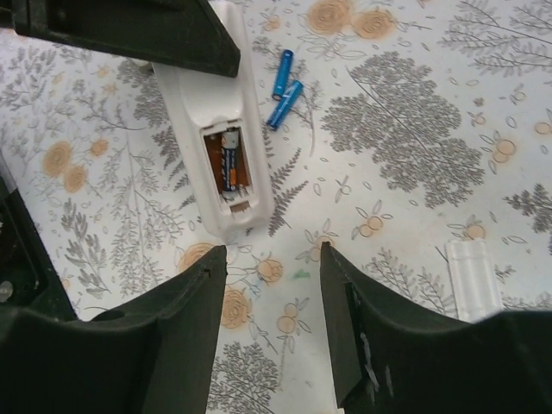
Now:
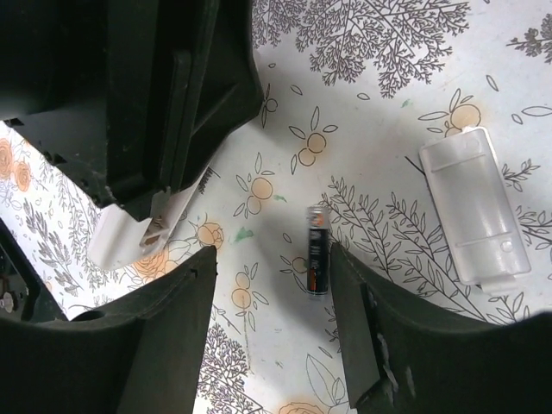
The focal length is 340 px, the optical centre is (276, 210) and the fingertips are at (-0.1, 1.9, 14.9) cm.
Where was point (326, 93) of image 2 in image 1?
[388, 193]
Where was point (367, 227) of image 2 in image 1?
[402, 287]
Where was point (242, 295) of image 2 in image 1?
[288, 322]
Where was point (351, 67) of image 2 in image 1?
[408, 183]
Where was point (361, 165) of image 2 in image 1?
[405, 245]
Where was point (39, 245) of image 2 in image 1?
[69, 243]
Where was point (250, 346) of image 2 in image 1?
[285, 365]
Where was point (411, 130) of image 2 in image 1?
[442, 231]
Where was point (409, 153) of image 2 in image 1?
[438, 244]
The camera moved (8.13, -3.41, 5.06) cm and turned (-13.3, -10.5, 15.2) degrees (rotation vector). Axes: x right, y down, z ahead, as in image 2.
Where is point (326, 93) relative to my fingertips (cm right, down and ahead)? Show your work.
In image 1: (388, 193)
Lens distortion: small
Corrected for the turn = (388, 193) rotated by (13.3, 10.5, -15.2) degrees = (449, 65)
Parallax in x = 449 − 326 = 123 px
Pixels from centre = 449 − 276 = 173 px
Depth = (focal length × move right − pixels from centre × move ahead) ÷ parallax = (340 × 8.13 − 173 × 5.06) ÷ 123 = (2764.2 − 875.38) ÷ 123 = 1888.82 ÷ 123 = 15.4 cm
Right of the camera = (x − centre x) × depth ÷ focal length = (326 − 276) × 15.4 ÷ 340 = 2.3 cm
Down from the camera = (y − centre y) × depth ÷ focal length = (93 − 210) × 15.4 ÷ 340 = -5.3 cm
From the fingertips = (right, down, depth) − fingertips = (2.3, -5.3, 15.4) − (-0.1, 1.9, 14.9) = (2.4, -7.2, 0.5) cm
Between the fingers? no
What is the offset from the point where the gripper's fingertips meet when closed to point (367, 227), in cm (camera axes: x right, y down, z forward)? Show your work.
In image 1: (402, 287)
Lens distortion: small
Corrected for the turn = (402, 287) rotated by (13.3, 10.5, -15.2) degrees = (483, 164)
Parallax in x = 483 − 367 = 116 px
Pixels from centre = 483 − 276 = 207 px
Depth = (focal length × move right − pixels from centre × move ahead) ÷ parallax = (340 × 8.13 − 207 × 5.06) ÷ 116 = (2764.2 − 1047.42) ÷ 116 = 1716.78 ÷ 116 = 14.8 cm
Right of the camera = (x − centre x) × depth ÷ focal length = (367 − 276) × 14.8 ÷ 340 = 4.0 cm
Down from the camera = (y − centre y) × depth ÷ focal length = (227 − 210) × 14.8 ÷ 340 = 0.7 cm
From the fingertips = (right, down, depth) − fingertips = (4.0, 0.7, 14.8) − (-0.1, 1.9, 14.9) = (4.1, -1.2, -0.1) cm
Between the fingers? maybe
